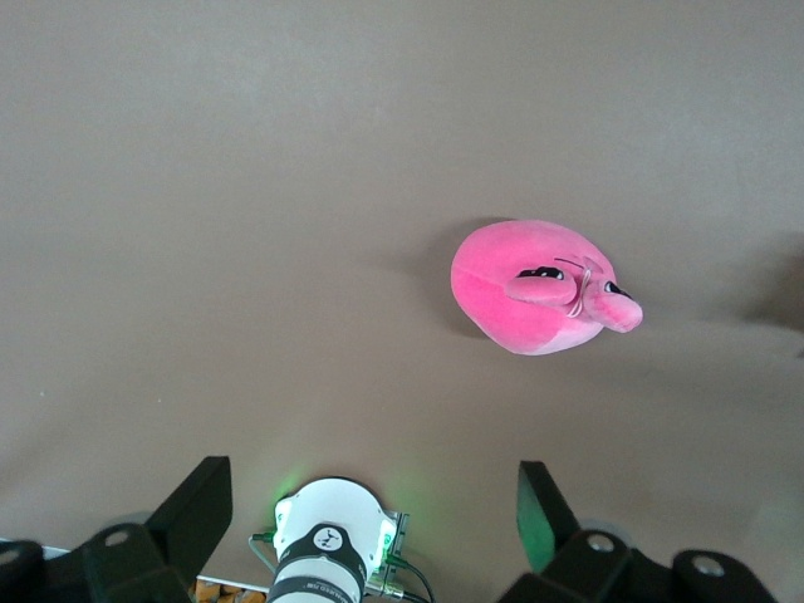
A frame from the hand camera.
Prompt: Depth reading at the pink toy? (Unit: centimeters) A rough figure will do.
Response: 43 centimeters

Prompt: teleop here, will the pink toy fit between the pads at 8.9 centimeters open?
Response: no

